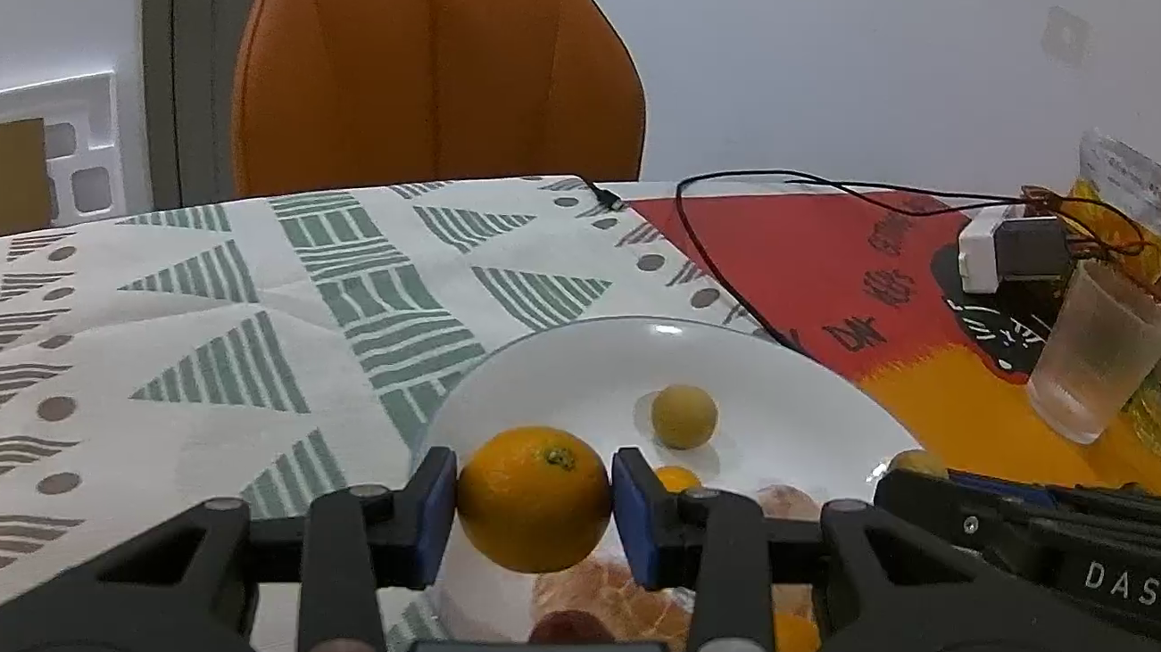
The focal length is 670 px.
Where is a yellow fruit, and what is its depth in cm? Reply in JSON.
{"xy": [533, 496], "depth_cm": 13.1}
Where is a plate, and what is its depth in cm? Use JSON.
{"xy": [800, 427], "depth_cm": 27.4}
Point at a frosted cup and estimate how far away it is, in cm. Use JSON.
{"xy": [1098, 355], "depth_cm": 31.1}
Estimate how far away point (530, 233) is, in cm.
41.9
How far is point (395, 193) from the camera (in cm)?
44.4
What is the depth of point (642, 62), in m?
1.204
